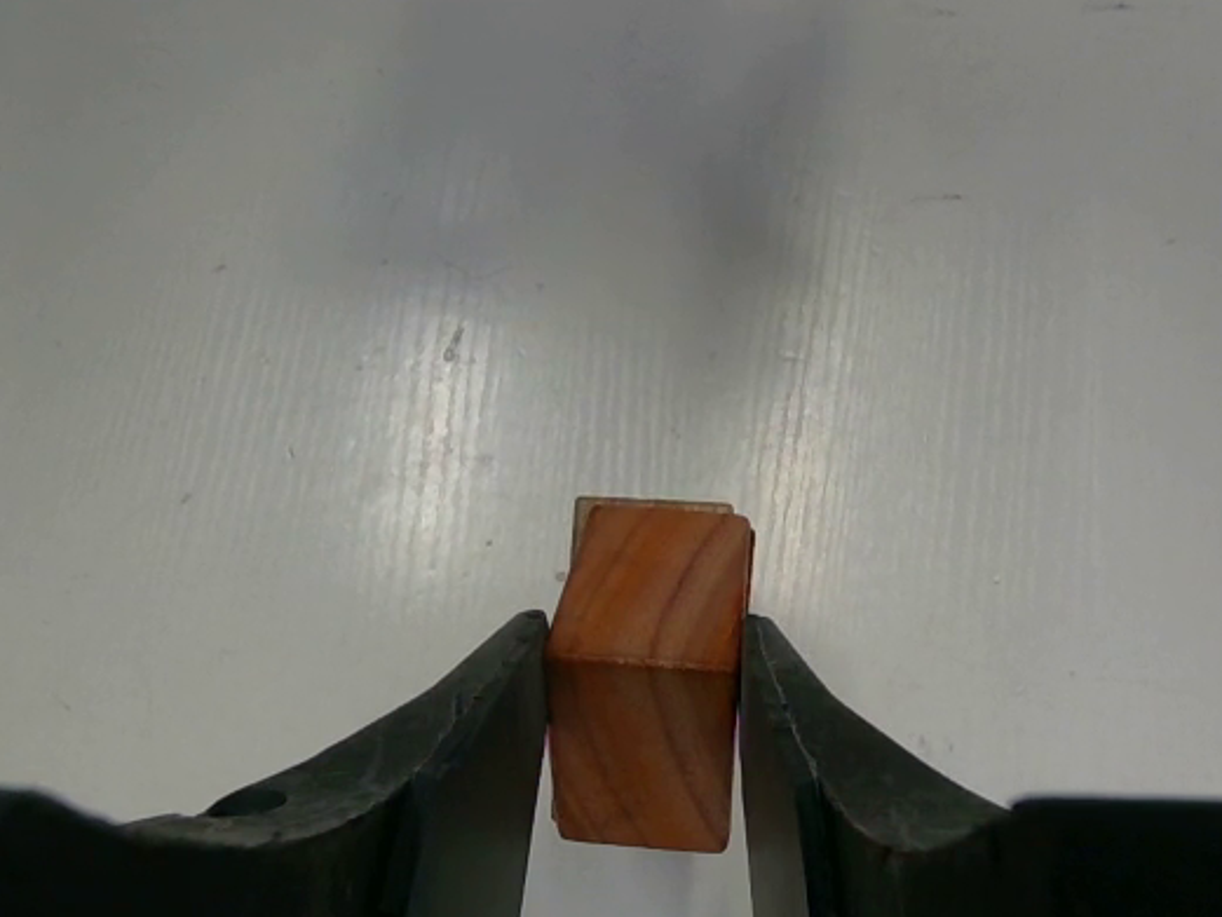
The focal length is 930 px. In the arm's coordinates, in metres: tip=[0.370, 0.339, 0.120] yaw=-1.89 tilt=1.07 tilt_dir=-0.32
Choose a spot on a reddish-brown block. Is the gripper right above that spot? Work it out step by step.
Reddish-brown block: at (643, 646)
Spot straight below the gripper: (643, 637)
Gap right in the image ≈ 0.001 m
Gap up in the image ≈ -0.003 m
Image right, in the arm's axes = (cos(yaw), sin(yaw)) = (cos(-1.89), sin(-1.89)) = (-0.314, -0.949)
Image up, in the arm's axes = (-sin(yaw), cos(yaw)) = (0.949, -0.314)
Move = gap right × image right + gap up × image up = 0.001 × (-0.314, -0.949) + (-0.003) × (0.949, -0.314) = (-0.003, 0.000) m
Goal = tip + move = (0.370, 0.339) + (-0.003, 0.000) = (0.367, 0.339) m
Distance to move = √((-0.003)² + 0.000²) = 0.003 m
Lined up (within 0.02 m)? 0.003 < 0.02, so yes
